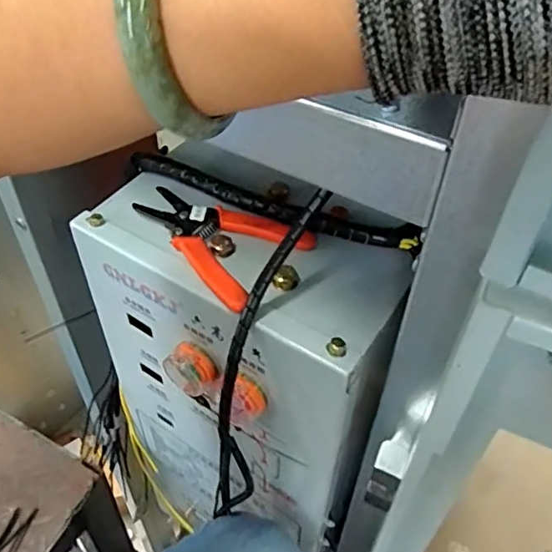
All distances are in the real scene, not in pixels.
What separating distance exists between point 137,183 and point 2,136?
324mm

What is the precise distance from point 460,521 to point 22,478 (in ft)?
4.626

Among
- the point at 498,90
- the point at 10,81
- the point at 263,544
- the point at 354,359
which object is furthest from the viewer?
the point at 263,544

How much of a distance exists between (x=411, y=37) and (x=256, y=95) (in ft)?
0.169

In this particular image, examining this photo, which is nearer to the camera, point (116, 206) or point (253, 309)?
point (253, 309)

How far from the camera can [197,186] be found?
49.9 cm

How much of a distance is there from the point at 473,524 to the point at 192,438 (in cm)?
136.4

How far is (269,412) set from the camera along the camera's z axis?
1.579 ft

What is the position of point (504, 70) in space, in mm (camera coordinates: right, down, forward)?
(48, -44, 122)

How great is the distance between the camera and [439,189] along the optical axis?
0.287 meters

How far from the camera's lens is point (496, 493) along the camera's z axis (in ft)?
5.721

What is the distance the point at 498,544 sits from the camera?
65.93 inches

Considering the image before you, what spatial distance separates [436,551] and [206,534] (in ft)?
4.396

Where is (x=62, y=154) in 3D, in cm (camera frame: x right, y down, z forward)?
(-8.2, -4.7, 20.4)

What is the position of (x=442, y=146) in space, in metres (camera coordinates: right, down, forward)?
(0.078, -0.062, 0.271)

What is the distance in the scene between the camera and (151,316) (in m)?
0.494

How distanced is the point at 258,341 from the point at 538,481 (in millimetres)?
1620

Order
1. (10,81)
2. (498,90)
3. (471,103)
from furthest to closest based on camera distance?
(471,103), (10,81), (498,90)

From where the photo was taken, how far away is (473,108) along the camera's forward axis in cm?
25.3

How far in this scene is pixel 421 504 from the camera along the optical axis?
17.55 inches

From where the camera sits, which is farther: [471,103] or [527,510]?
[527,510]

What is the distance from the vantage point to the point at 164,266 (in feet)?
1.452

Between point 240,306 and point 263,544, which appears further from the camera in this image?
point 263,544
